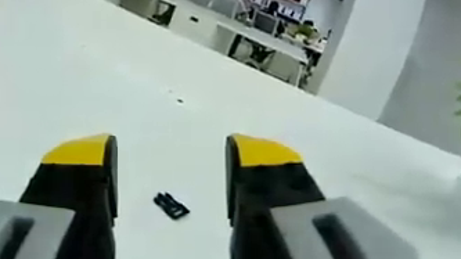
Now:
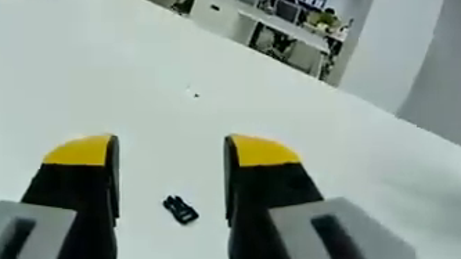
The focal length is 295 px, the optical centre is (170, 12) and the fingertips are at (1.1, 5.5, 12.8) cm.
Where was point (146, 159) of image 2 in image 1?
[139, 160]
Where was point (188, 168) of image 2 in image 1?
[180, 167]
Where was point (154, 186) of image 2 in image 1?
[145, 183]
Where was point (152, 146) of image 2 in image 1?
[143, 147]
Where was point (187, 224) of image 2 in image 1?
[179, 219]
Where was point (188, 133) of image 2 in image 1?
[176, 136]
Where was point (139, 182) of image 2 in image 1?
[132, 180]
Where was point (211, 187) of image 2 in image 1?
[205, 187]
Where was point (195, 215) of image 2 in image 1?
[186, 211]
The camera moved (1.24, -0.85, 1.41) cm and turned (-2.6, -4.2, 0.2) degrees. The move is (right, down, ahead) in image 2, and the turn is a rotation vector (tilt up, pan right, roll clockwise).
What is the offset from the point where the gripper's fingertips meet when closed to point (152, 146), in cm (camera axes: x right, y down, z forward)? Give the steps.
Match in image 1: (143, 147)
Lens distortion: too large to triangulate
Depth ≈ 31.0 cm
Right of the camera ≈ -2.0 cm
Down from the camera ≈ 15.1 cm
Offset = (right, down, depth) - fingertips = (-2.0, 15.1, 31.0) - (1.1, 5.5, 12.8) = (-3.1, 9.6, 18.2) cm
Would the fingertips close on that exact spot? no
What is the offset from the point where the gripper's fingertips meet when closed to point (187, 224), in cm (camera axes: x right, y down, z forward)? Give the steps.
Match in image 1: (179, 219)
Lens distortion: too large to triangulate
Depth ≈ 20.9 cm
Right of the camera ≈ 1.5 cm
Down from the camera ≈ 18.5 cm
Offset = (right, down, depth) - fingertips = (1.5, 18.5, 20.9) - (1.1, 5.5, 12.8) = (0.4, 13.0, 8.1) cm
Would the fingertips close on that exact spot? no
